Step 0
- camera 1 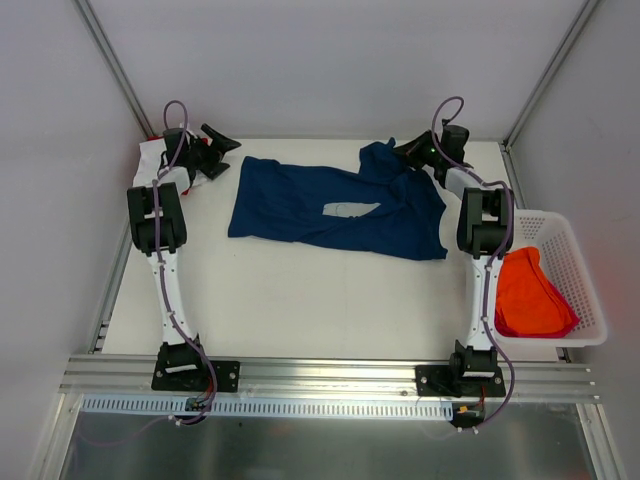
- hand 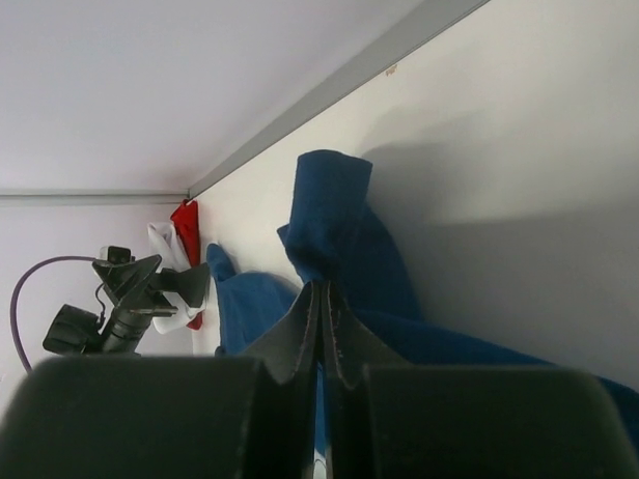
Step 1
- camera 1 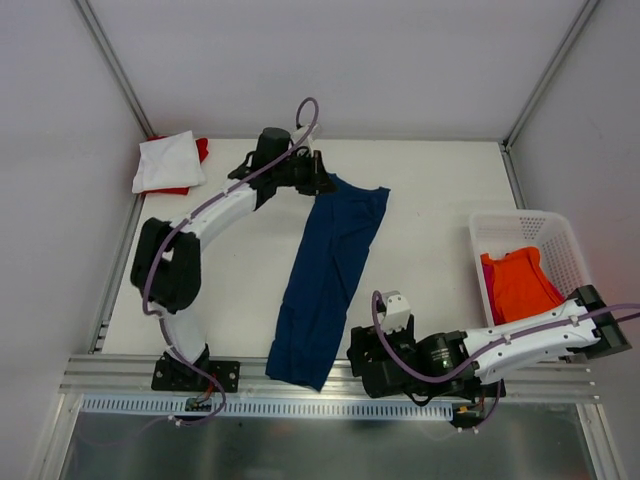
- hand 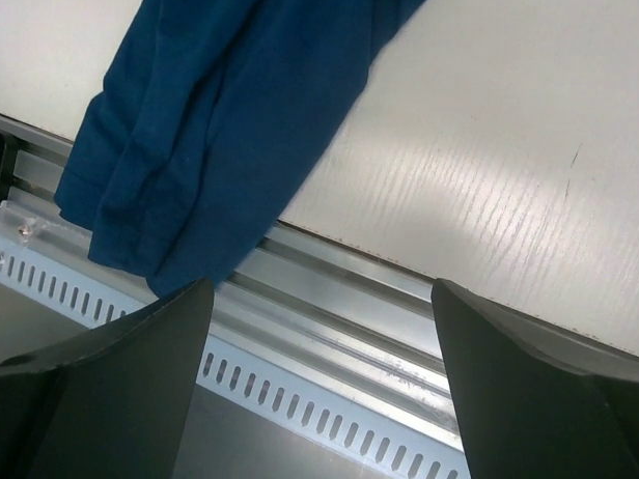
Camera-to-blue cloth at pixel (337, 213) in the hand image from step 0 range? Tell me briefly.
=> 15.2 centimetres from the camera.
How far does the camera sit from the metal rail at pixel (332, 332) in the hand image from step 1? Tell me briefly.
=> Somewhere near 26.0 centimetres.
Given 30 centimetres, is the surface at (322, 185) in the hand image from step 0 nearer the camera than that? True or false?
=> true
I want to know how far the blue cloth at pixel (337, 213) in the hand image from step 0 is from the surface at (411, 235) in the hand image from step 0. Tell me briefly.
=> 7.7 centimetres
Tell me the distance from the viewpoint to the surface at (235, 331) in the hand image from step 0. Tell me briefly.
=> It's about 47.5 centimetres away.
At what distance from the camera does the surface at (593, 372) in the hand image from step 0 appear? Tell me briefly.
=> Depth: 13.6 centimetres.
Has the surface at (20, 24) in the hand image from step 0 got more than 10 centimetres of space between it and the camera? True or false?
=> true
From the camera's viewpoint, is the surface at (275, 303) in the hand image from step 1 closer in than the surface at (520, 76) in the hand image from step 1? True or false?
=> false
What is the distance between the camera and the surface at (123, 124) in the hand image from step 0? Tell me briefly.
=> Estimated at 41.6 centimetres.
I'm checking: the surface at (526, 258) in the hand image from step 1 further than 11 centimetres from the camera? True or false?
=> true
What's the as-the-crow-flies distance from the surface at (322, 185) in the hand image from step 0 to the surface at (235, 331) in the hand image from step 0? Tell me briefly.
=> Somewhere around 35.9 centimetres.
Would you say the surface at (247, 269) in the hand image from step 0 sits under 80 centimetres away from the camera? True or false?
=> true
